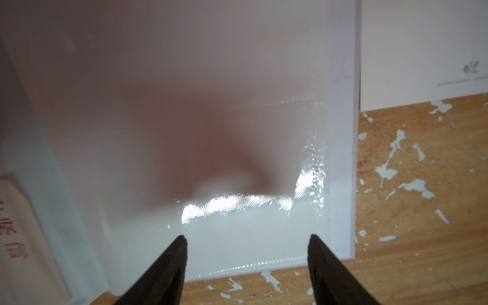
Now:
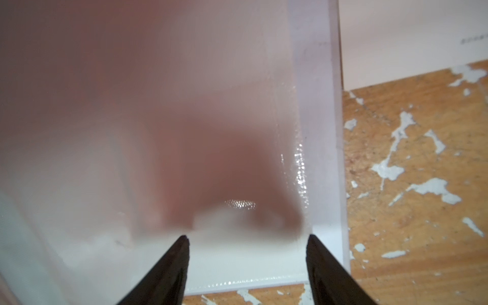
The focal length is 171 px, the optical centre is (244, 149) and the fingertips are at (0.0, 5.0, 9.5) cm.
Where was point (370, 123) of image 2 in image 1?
[376, 136]
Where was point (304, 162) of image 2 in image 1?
[328, 163]
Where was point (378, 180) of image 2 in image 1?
[379, 179]
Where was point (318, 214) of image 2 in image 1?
[335, 204]
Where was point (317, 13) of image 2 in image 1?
[347, 56]
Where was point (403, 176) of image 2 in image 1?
[397, 176]
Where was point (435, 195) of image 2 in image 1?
[418, 192]
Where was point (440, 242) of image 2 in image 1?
[419, 228]
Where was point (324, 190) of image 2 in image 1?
[340, 185]
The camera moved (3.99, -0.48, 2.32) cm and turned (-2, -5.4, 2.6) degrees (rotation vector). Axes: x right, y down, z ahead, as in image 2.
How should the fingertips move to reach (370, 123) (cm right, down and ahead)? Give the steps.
Same point in image 1: (376, 136)
Lens distortion: small
Without the rotation = (376, 136) rotated by (2, 5.4, -2.6) degrees = (403, 122)
Parallax in x = 403 - 370 = 33 px
Pixels from centre = 403 - 244 = 159 px
Depth = (focal length · move right - pixels from centre · move ahead) / parallax = (171 · 3.99 - 159 · 2.32) / 33 = (682.29 - 368.88) / 33 = 313.41 / 33 = 9.5 cm
Right of the camera = (x - centre x) · depth / focal length = (370 - 244) · 9.5 / 171 = 7.0 cm
Down from the camera = (y - centre y) · depth / focal length = (123 - 149) · 9.5 / 171 = -1.4 cm
Offset = (right, down, depth) - fingertips = (7.0, -1.4, 9.5) - (0.0, 5.0, 9.5) = (7.0, -6.4, 0.0) cm
Is that point where the fingertips would close? no
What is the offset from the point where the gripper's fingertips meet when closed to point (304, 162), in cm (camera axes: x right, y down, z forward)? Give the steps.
Same point in image 1: (328, 163)
Lens distortion: small
Without the rotation = (328, 163) rotated by (2, 5.4, -2.6) degrees = (349, 153)
Parallax in x = 349 - 304 = 45 px
Pixels from centre = 349 - 244 = 105 px
Depth = (focal length · move right - pixels from centre · move ahead) / parallax = (171 · 3.99 - 105 · 2.32) / 45 = (682.29 - 243.6) / 45 = 438.69 / 45 = 9.7 cm
Right of the camera = (x - centre x) · depth / focal length = (304 - 244) · 9.7 / 171 = 3.4 cm
Down from the camera = (y - centre y) · depth / focal length = (162 - 149) · 9.7 / 171 = 0.7 cm
Offset = (right, down, depth) - fingertips = (3.4, 0.7, 9.7) - (0.0, 5.0, 9.5) = (3.4, -4.3, 0.2) cm
Is that point where the fingertips would close? no
